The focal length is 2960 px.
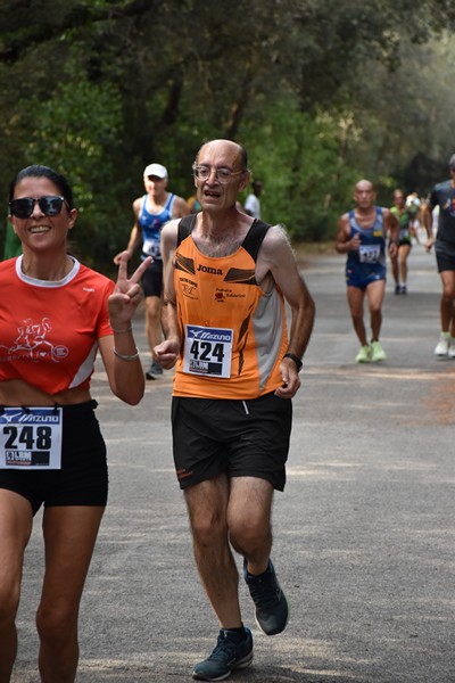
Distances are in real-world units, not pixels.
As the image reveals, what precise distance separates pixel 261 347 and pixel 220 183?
2.09 ft

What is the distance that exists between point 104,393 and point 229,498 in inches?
658

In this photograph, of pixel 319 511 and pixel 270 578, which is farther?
pixel 319 511

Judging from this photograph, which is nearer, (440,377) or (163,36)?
(440,377)

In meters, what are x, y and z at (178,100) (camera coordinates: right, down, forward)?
(-1.05, -5.10, 62.78)

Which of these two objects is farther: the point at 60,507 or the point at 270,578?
the point at 270,578

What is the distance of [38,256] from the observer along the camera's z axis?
909cm

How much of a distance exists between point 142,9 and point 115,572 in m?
39.9

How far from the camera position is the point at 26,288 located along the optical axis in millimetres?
9087

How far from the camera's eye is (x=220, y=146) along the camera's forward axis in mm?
11124

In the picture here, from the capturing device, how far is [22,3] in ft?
147

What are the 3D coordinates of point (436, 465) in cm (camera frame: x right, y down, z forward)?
(138, 82, 1960)

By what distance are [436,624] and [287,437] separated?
1.26 m

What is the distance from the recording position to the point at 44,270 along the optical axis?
913 cm

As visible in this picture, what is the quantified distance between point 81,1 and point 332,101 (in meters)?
25.7

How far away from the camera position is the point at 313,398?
86.2 feet

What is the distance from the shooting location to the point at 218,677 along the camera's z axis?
1050 centimetres

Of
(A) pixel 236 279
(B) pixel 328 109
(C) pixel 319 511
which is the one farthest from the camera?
(B) pixel 328 109

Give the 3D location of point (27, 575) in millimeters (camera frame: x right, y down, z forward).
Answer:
(-917, 1074, 13597)

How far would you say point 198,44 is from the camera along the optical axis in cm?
5674

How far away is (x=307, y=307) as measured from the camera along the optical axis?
11338 mm

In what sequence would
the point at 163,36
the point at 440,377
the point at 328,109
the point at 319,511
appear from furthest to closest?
the point at 328,109 → the point at 163,36 → the point at 440,377 → the point at 319,511

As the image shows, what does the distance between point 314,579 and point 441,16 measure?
48.6 metres
